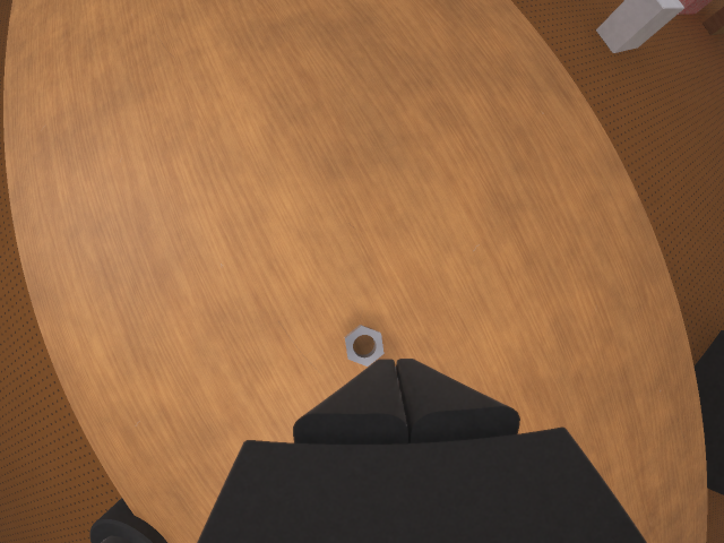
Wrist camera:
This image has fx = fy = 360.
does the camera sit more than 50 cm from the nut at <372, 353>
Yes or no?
no
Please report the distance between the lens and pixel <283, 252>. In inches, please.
10.4 in
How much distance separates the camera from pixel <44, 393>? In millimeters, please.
832 mm
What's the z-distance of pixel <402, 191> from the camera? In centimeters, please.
27.6 cm
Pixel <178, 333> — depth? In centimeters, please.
25.4 cm
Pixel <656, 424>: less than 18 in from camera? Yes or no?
yes
